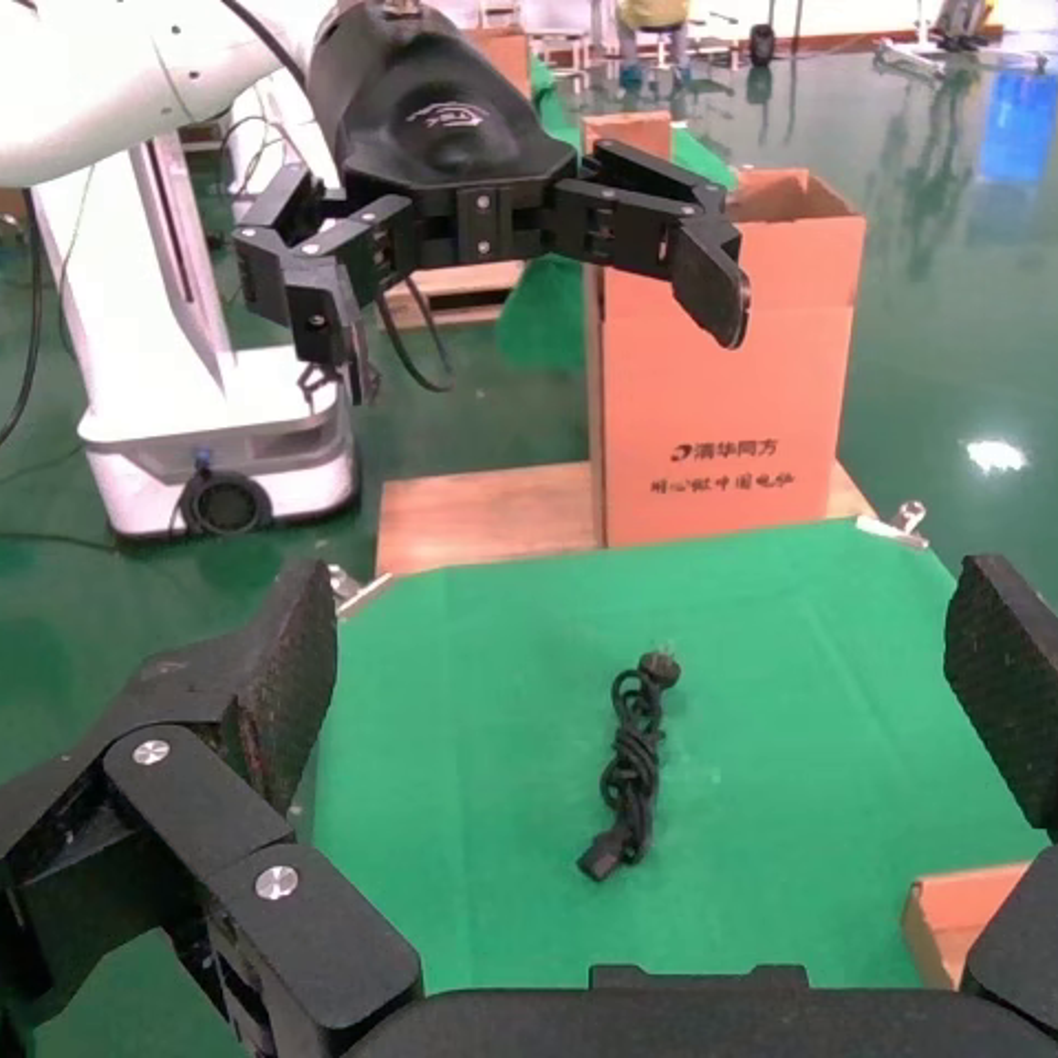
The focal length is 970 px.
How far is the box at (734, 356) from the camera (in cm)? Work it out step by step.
Real size ≈ 39.3 cm
Endpoints: (589, 361), (846, 353)
Size in the image = √((846 − 589)² + (361 − 353)²) = 257 px
Depth = focal length × real size ÷ size in the image = 970 × 39.3 ÷ 257 = 148.3 cm
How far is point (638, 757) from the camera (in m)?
0.715
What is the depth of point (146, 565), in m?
2.110
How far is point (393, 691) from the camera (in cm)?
80.3
